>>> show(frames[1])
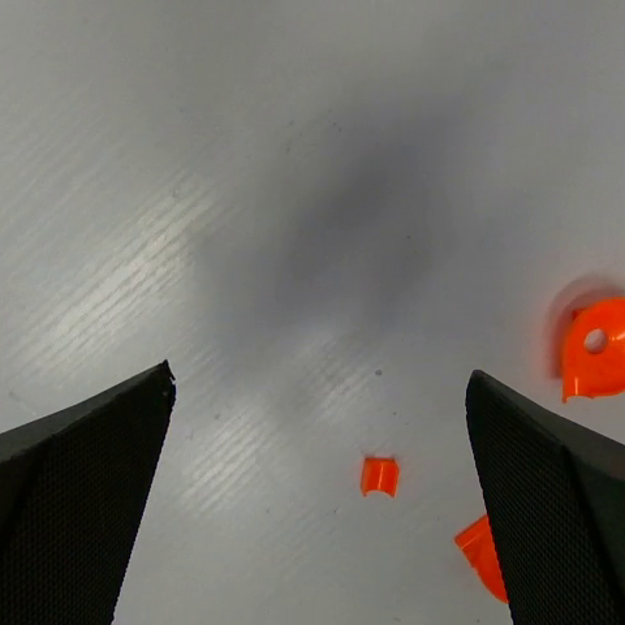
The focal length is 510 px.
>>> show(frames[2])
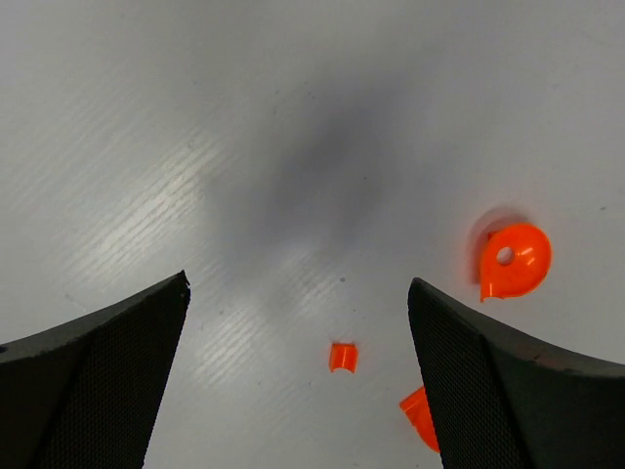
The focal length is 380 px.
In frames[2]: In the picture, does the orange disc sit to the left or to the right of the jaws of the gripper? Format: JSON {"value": "right"}
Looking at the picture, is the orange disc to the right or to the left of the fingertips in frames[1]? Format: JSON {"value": "right"}
